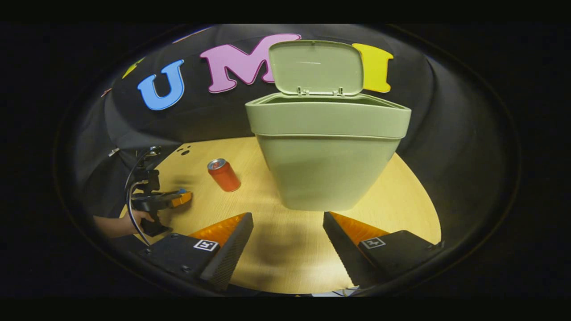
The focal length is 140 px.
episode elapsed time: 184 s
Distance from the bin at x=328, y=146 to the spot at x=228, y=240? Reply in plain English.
Roughly 6.1 inches.
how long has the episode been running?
184 s
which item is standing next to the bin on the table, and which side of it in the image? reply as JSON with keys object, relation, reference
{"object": "red can", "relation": "left of", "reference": "bin"}
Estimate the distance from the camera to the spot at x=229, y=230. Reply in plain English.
Depth: 4.0 inches.
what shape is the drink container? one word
Cylindrical
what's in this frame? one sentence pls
A wrist-camera view of a wooden table with a red can and a pale green bin with its lid up, gripper fingers in the foreground and big colored letters on a dark backdrop.
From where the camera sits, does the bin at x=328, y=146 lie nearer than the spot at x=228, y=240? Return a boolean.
false
